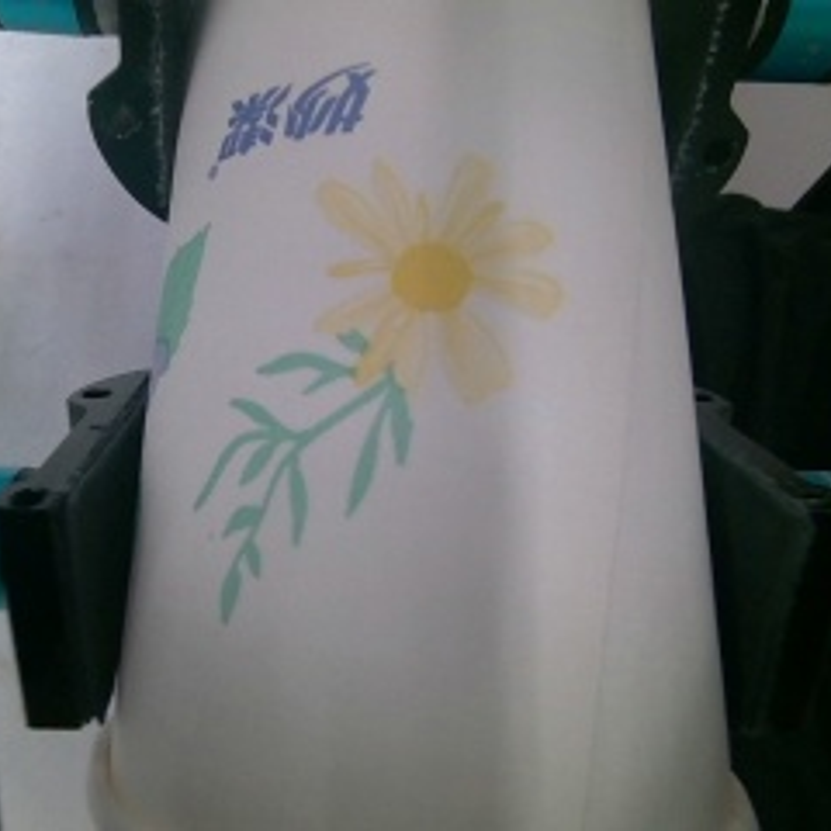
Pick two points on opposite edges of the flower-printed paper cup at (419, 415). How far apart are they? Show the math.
Actual size ≈ 5.7 cm
Opposite edges: (147, 415), (694, 415)
Size in pixels = 694 - 147 = 547 px
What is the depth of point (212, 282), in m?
0.07
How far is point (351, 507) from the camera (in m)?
0.07
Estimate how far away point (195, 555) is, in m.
0.07
